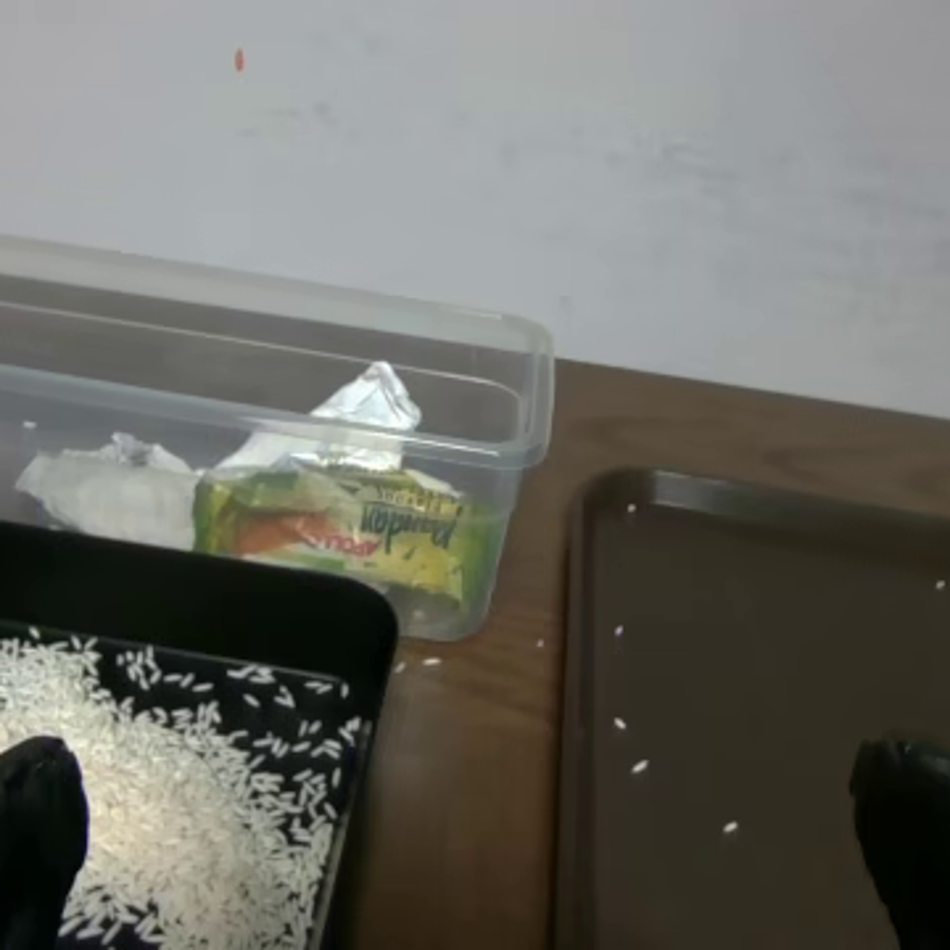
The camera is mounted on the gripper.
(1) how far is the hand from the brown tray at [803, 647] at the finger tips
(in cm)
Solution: roughly 31.8 centimetres
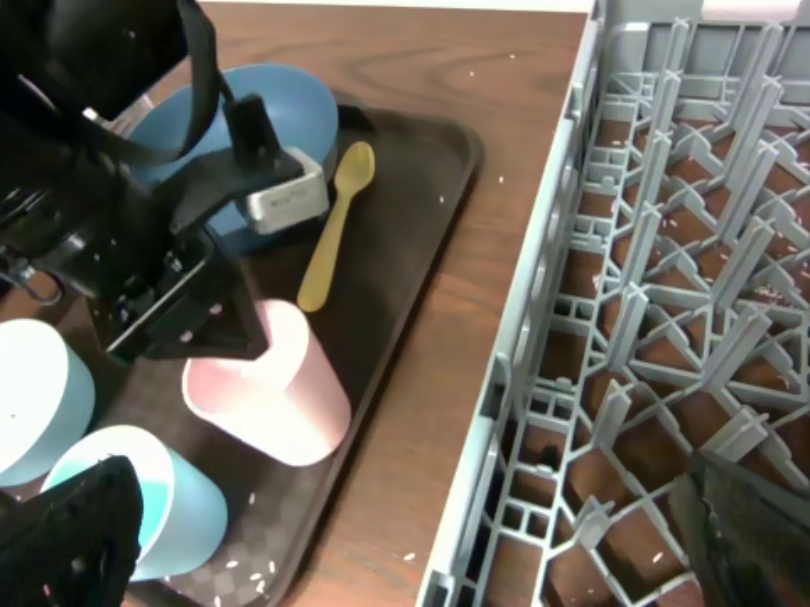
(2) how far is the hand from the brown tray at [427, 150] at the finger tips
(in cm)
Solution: roughly 40.6 centimetres
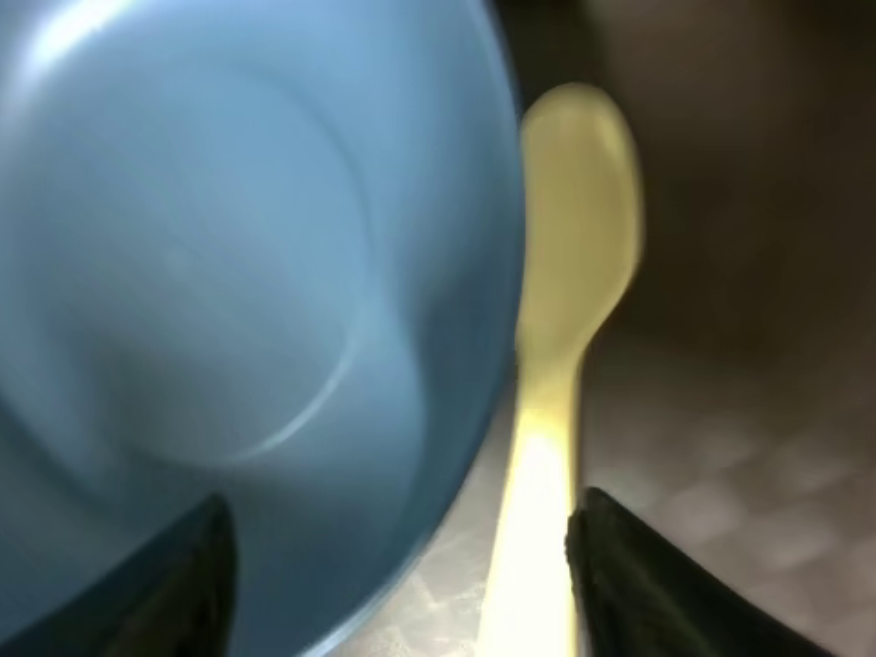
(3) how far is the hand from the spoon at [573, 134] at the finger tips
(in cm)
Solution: roughly 9.5 centimetres
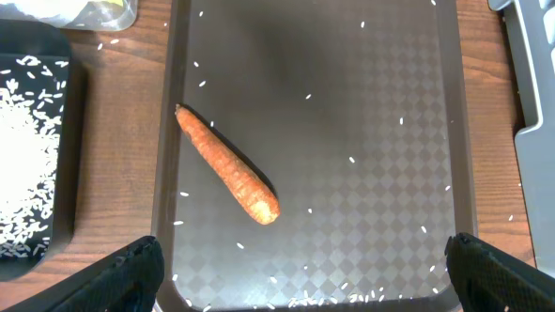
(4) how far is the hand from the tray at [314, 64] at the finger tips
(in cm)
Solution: roughly 24.4 centimetres
